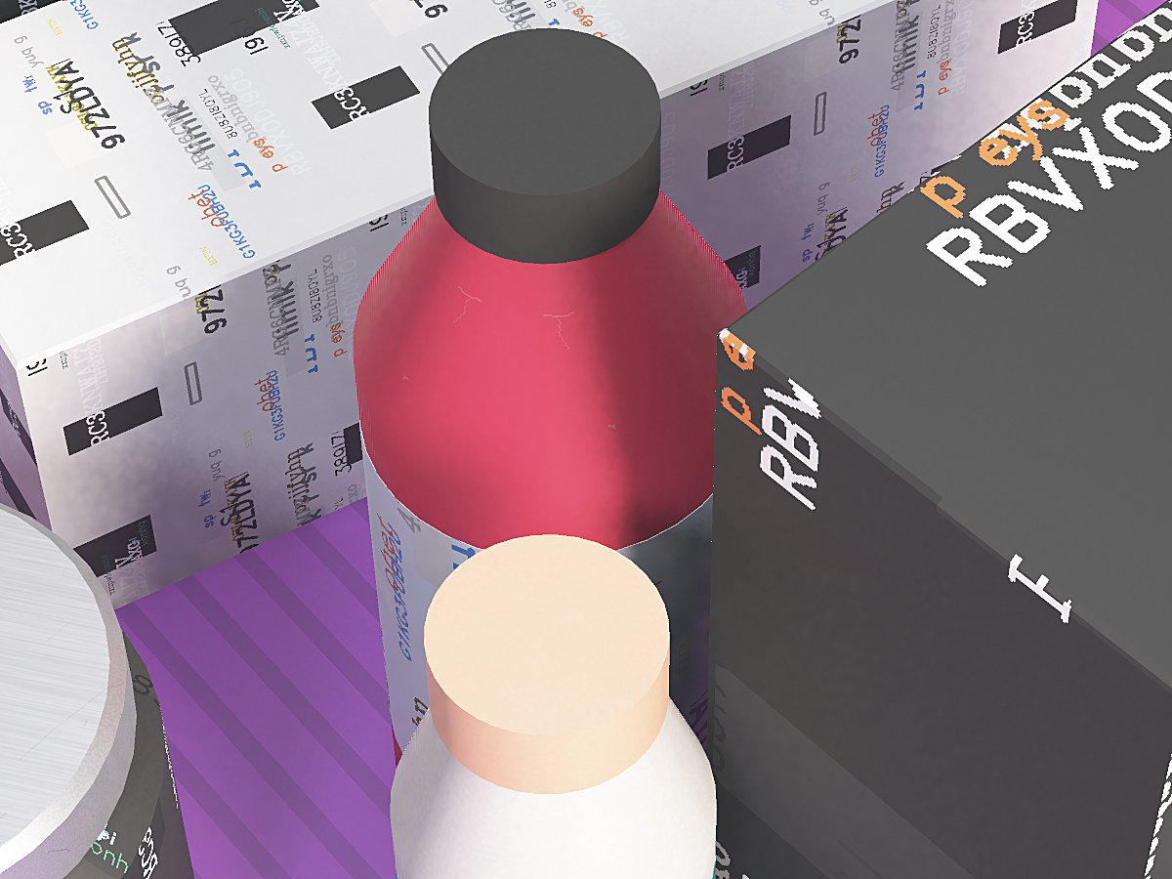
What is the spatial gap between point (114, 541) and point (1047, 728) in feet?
0.695

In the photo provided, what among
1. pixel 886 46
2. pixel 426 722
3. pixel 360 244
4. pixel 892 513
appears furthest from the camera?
pixel 886 46

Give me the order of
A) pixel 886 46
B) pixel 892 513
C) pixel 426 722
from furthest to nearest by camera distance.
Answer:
1. pixel 886 46
2. pixel 426 722
3. pixel 892 513

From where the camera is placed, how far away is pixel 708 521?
473mm

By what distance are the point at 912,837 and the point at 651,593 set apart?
0.048m

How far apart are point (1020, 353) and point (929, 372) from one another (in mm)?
11

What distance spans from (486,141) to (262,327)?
112mm

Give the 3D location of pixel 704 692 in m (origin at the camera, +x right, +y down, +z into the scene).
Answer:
(0.018, 0.038, 0.507)

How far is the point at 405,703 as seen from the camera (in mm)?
514

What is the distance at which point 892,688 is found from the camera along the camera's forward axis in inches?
16.15

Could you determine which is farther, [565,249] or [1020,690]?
[565,249]

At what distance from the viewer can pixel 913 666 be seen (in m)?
0.403

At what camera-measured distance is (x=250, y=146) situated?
53.9cm

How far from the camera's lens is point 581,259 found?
1.427ft

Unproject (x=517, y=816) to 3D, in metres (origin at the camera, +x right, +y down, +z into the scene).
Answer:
(-0.009, 0.047, 0.417)

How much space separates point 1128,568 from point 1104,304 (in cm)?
3.9

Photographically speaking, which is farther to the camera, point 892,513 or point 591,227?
point 591,227

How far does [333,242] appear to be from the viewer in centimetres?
52.8

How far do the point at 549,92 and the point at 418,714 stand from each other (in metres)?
0.116

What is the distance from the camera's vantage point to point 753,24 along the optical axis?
0.554 meters

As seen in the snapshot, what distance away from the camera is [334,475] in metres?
0.571

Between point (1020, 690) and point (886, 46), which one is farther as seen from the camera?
point (886, 46)

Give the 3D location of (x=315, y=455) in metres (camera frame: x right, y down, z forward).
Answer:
(-0.045, 0.003, 0.565)
